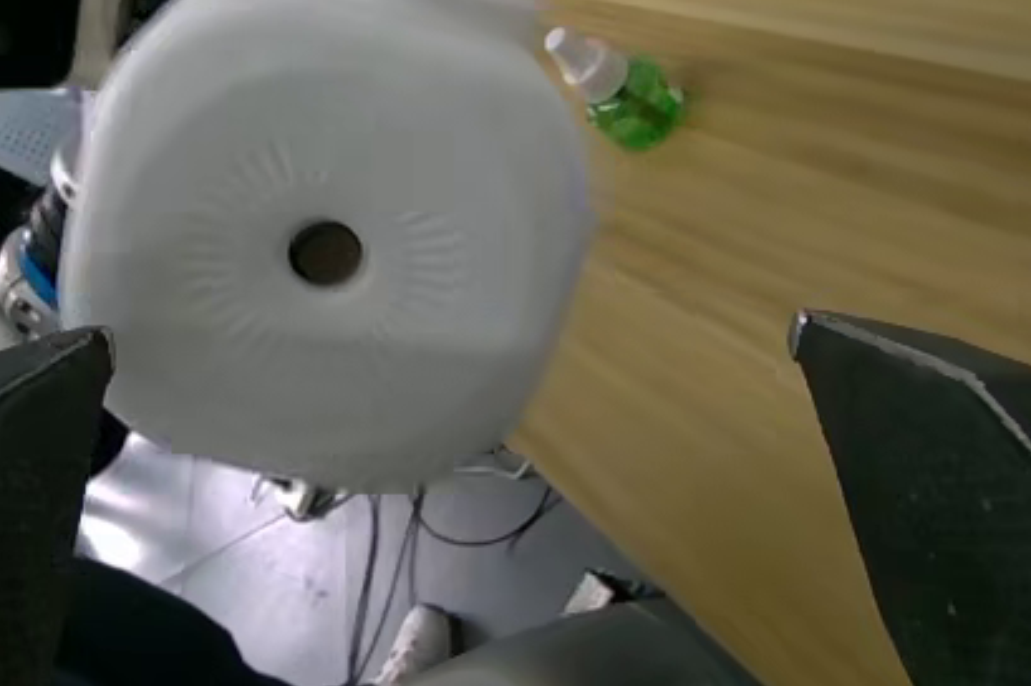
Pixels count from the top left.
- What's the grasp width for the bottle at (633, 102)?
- For the bottle at (633, 102), the width is 3.4 centimeters.
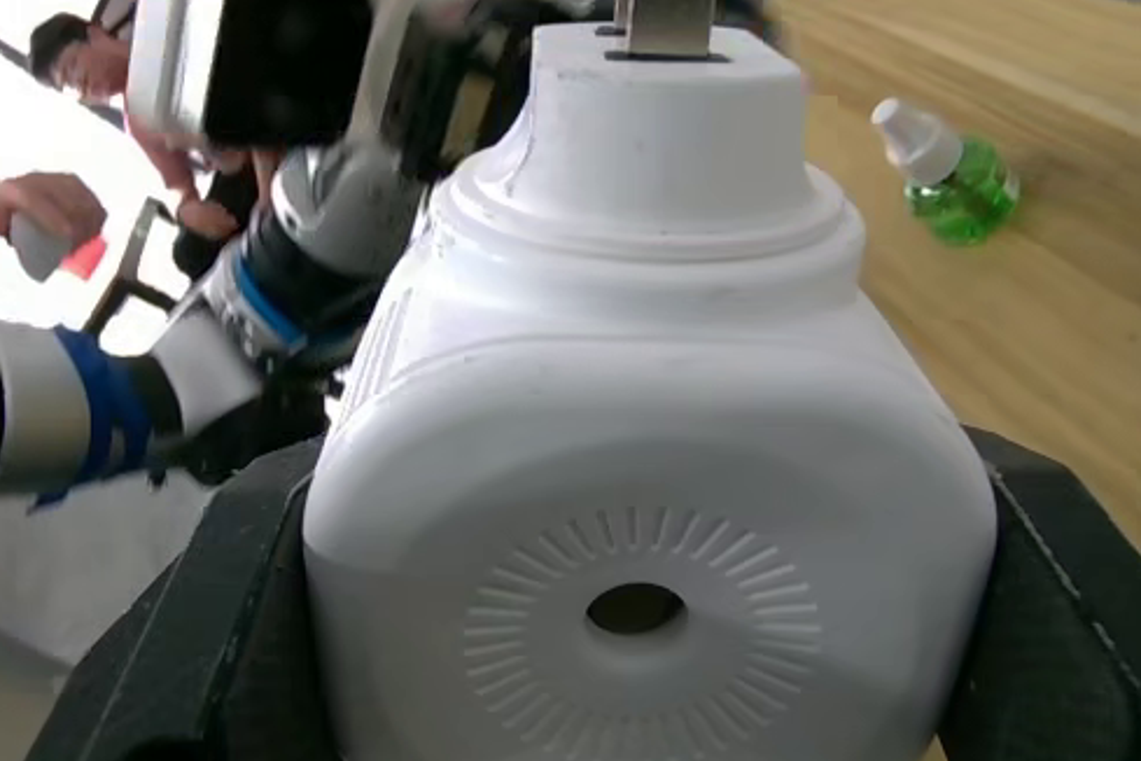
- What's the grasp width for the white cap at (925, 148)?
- For the white cap at (925, 148), the width is 2.7 centimeters.
